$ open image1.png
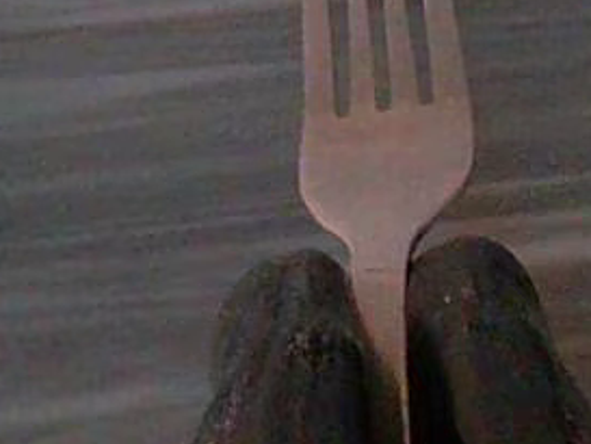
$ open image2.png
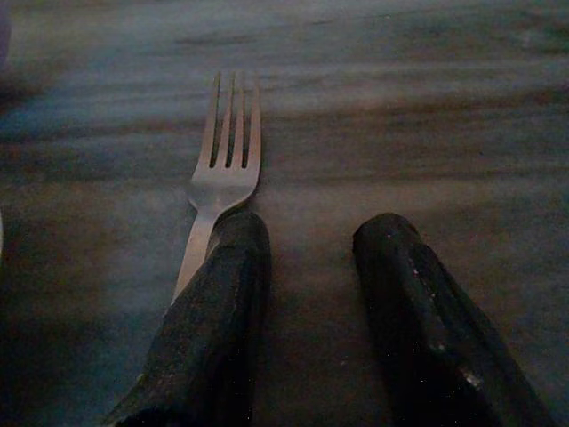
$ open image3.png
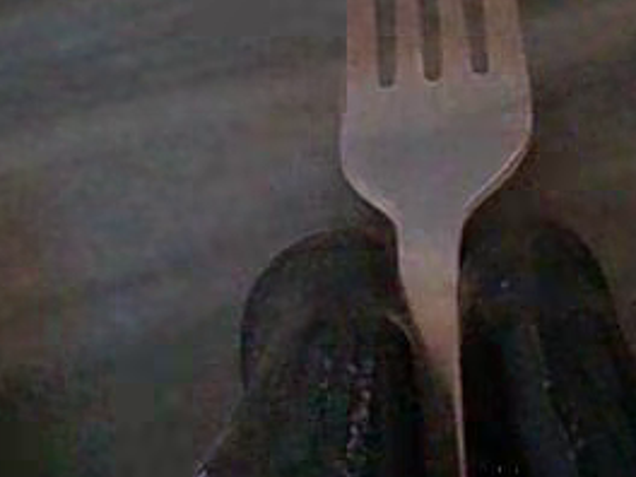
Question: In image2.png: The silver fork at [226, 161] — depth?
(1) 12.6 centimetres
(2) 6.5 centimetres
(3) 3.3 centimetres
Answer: 1

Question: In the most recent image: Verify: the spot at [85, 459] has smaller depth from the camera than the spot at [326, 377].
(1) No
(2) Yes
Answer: 1

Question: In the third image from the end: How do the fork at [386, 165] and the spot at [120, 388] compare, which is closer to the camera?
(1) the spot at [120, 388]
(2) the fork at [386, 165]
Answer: 2

